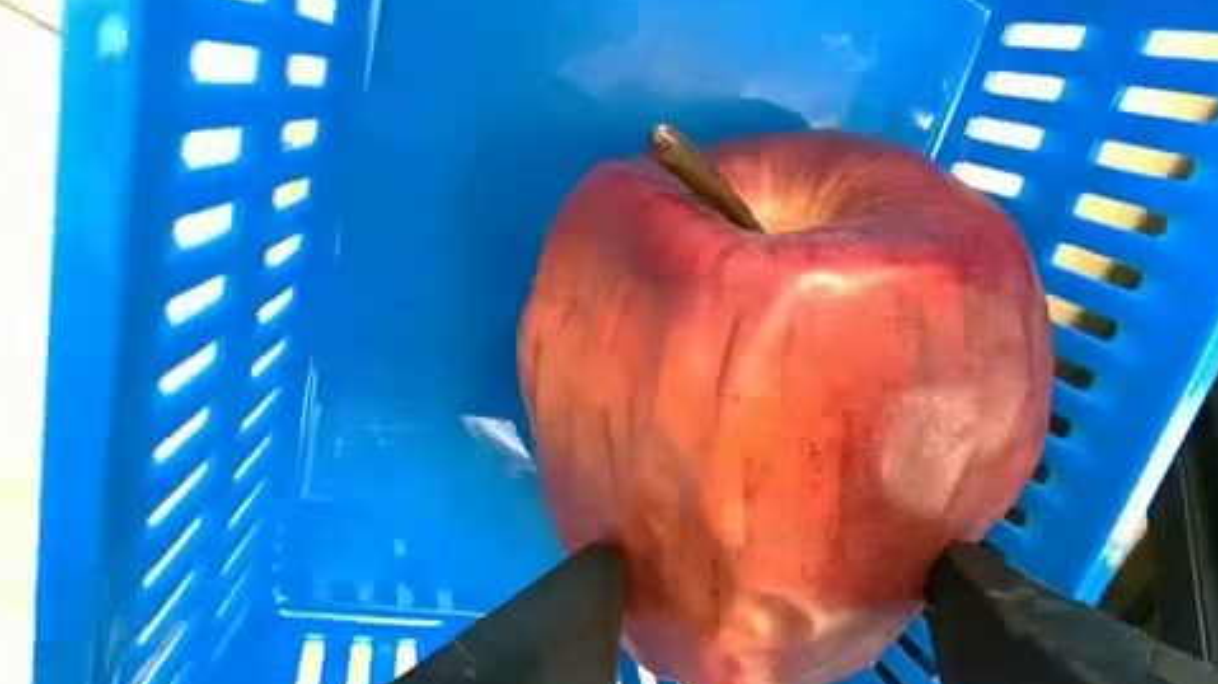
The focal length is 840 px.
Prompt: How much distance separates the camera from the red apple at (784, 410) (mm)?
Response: 88 millimetres

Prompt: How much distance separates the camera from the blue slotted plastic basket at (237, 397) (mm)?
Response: 129 millimetres

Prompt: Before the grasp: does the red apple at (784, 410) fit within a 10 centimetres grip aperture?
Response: yes

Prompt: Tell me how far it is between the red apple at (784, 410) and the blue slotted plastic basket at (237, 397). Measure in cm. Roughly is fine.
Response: 9 centimetres

